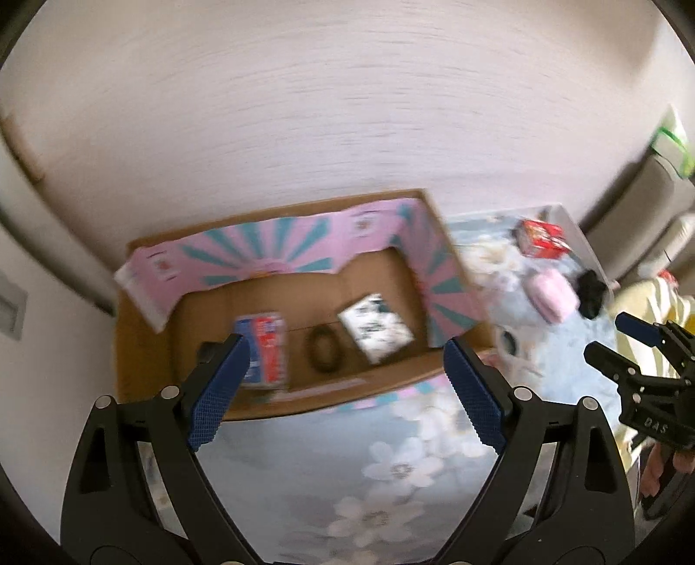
| the flower-printed bed cover seen at x=392, y=468 observed depth | 226 millimetres |
| cardboard box (x, y) | x=300, y=330 |
| the black-and-white card width estimate | 56 millimetres |
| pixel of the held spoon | not in the image |
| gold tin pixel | not found |
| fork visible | no |
| red-and-blue packet (x, y) | x=267, y=348 |
